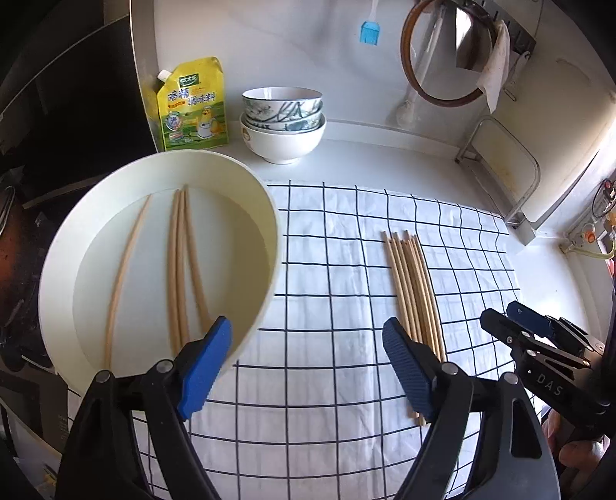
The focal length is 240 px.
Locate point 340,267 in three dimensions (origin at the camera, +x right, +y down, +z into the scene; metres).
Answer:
(0.038, 0.010, 0.275)

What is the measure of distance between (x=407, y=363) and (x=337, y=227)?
0.235 metres

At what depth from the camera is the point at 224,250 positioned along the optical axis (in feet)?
0.791

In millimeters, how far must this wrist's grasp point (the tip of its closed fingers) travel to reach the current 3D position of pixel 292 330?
107

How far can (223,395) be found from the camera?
0.186m

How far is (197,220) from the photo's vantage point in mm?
256

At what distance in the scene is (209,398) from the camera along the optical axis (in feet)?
0.596

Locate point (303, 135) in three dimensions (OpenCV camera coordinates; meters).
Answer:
(-0.007, -0.169, 0.295)

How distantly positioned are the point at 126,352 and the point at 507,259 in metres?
0.581

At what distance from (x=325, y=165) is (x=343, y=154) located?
0.058 metres

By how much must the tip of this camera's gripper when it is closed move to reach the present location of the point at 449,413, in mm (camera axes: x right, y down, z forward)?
(43, 12, -81)

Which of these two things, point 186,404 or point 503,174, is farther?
point 503,174

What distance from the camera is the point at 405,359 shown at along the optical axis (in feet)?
0.283

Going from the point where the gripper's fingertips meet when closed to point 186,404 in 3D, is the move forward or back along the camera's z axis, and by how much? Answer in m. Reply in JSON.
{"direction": "back", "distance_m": 0.070}

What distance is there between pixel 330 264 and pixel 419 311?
12.0 centimetres

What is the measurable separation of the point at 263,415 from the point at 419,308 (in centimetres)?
20.6

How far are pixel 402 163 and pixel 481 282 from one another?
27.5cm

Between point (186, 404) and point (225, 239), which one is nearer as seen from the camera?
point (186, 404)

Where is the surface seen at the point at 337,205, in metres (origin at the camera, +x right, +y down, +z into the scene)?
(0.041, -0.073, 0.316)

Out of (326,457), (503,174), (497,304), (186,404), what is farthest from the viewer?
(503,174)

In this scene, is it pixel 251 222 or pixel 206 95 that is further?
pixel 206 95

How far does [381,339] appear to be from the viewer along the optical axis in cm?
23.5

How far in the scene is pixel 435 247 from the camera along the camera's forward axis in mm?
313

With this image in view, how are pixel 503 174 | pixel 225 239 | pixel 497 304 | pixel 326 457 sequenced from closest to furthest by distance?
pixel 326 457 → pixel 225 239 → pixel 497 304 → pixel 503 174

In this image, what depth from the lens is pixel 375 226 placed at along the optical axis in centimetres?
31.3

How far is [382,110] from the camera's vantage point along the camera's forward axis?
0.389m

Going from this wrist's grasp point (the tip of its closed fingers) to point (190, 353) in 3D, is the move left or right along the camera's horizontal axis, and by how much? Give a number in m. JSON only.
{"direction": "left", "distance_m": 0.046}
